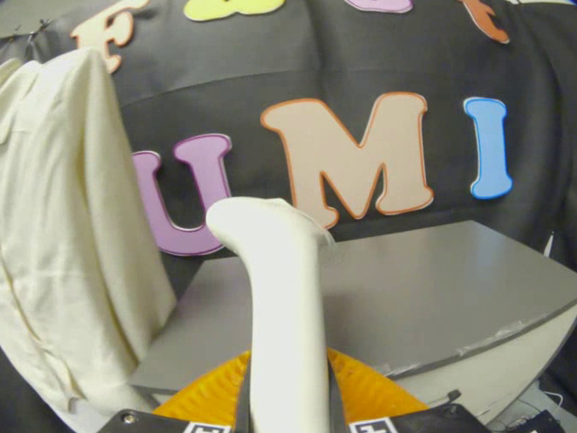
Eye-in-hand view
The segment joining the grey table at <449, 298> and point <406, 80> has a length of 521 mm.
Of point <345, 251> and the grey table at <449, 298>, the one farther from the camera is point <345, 251>.
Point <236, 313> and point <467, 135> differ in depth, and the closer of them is point <236, 313>.
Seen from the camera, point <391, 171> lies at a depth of 564 mm.
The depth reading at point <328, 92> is 515 mm.
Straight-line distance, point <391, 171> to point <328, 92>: 232 mm.
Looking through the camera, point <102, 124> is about 219 mm away.
